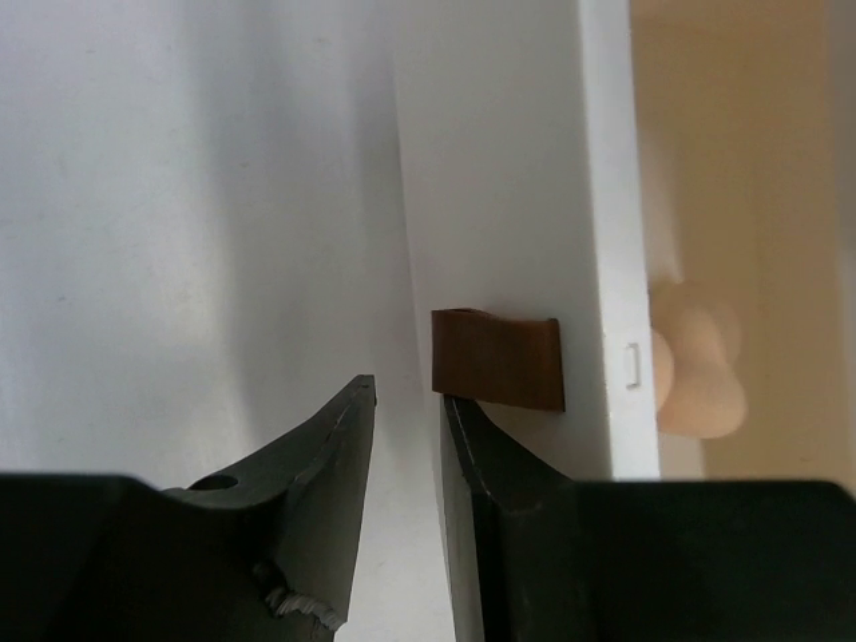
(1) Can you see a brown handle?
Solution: yes
